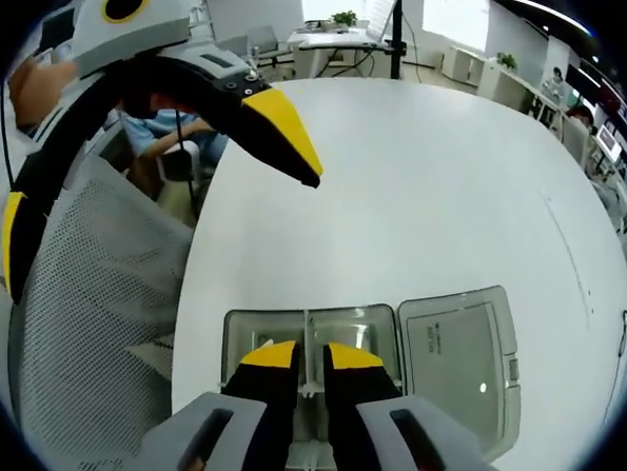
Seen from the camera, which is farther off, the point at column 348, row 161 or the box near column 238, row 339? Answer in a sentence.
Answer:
The farther one is the point at column 348, row 161.
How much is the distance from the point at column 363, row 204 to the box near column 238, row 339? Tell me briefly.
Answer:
About 18.7 cm, straight-line.
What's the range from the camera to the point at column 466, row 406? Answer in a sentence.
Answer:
That's 10.2 cm.
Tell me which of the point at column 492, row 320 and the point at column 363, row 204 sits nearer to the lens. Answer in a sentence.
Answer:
The point at column 492, row 320 sits closer.
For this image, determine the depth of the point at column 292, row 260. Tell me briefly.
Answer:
Depth: 21.4 cm.
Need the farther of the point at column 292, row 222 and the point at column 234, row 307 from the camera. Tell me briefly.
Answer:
The point at column 292, row 222.
